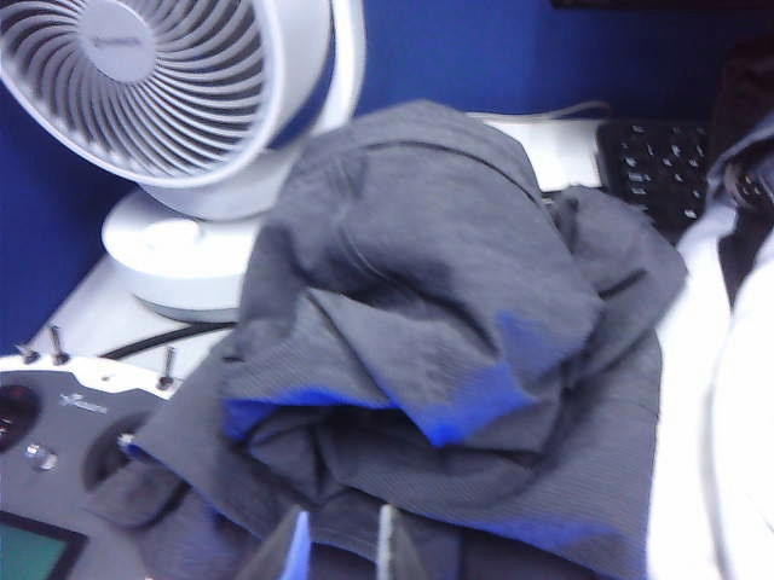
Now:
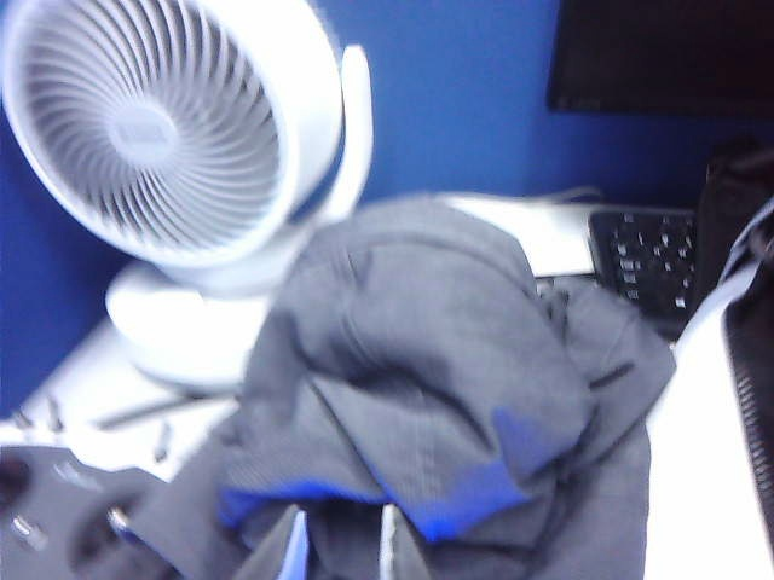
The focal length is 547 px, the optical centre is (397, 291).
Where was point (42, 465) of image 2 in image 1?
[45, 389]
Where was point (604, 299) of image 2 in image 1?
[614, 206]
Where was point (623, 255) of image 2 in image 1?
[632, 167]
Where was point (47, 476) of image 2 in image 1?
[51, 399]
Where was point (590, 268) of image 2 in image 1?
[598, 183]
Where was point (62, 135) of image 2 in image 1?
[36, 53]
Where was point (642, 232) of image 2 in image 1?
[651, 144]
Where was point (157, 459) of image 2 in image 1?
[162, 383]
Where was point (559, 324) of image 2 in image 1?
[567, 231]
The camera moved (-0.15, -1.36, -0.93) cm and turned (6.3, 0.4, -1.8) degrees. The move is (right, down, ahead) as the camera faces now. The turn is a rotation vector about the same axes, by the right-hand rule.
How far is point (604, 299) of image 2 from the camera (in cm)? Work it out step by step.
Same point in image 1: (614, 206)
Lens distortion: small
Corrected for the turn = (614, 206) rotated by (-6.3, -0.4, 1.8) degrees = (609, 274)
Disparity in y = 274 − 299 = -25 px
Pixels from centre = 274 − 291 = -17 px
Depth = (focal length × move down − pixels from centre × move ahead) / disparity = (547 × (-1.36) − (-17) × (-0.93)) / (-25) = (-743.92 − 15.81) / (-25) = -759.73 / (-25) = 30.4 cm
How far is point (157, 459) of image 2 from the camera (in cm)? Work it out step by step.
Same point in image 1: (162, 383)
Lens distortion: small
Corrected for the turn = (162, 383) rotated by (-6.3, -0.4, 1.8) degrees = (148, 439)
Disparity in y = 439 − 459 = -20 px
Pixels from centre = 439 − 291 = 148 px
Depth = (focal length × move down − pixels from centre × move ahead) / disparity = (547 × (-1.36) − 148 × (-0.93)) / (-20) = (-743.92 − (-137.64)) / (-20) = -606.28 / (-20) = 30.3 cm
